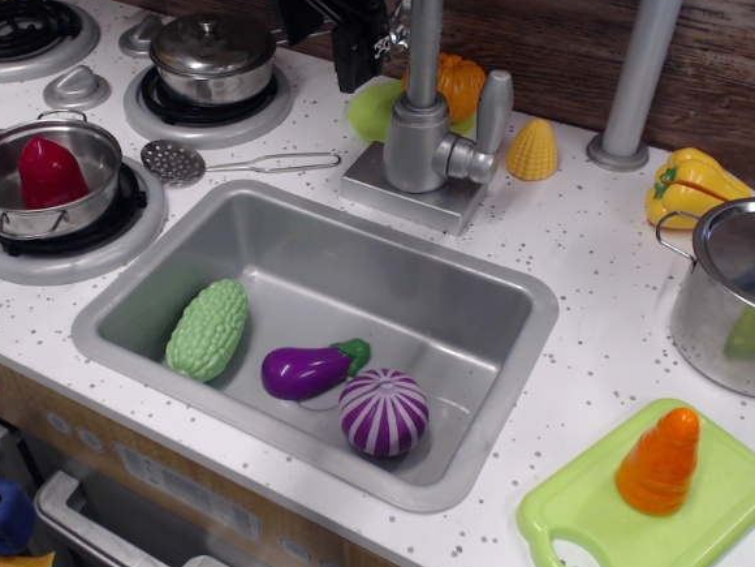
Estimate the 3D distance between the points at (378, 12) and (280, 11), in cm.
8.9
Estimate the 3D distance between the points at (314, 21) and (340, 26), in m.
0.074
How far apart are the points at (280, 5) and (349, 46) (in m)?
0.066
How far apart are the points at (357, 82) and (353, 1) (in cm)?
5.4
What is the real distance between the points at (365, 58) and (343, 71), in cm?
1.5
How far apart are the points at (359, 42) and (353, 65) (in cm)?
1.5
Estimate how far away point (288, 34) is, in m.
0.481
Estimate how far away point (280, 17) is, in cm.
47.3
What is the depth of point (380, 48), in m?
0.422
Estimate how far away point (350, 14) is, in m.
0.417
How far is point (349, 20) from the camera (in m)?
0.419
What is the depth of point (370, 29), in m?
0.415
